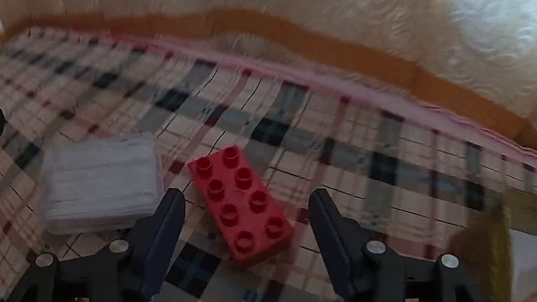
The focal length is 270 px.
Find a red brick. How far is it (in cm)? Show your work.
Position in the image: (242, 206)
Opposite edges: (212, 218), (267, 189)
Size in the image = sqrt((267 - 212)^2 + (218 - 189)^2) = 62 px
Real size ≈ 3.0 cm
Depth = focal length * real size / size in the image = 270 * 3.0 / 62 = 13.1 cm
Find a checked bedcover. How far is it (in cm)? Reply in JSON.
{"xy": [395, 155], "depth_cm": 17.0}
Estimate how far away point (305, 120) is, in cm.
19.4
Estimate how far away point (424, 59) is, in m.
0.190
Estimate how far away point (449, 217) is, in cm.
13.2
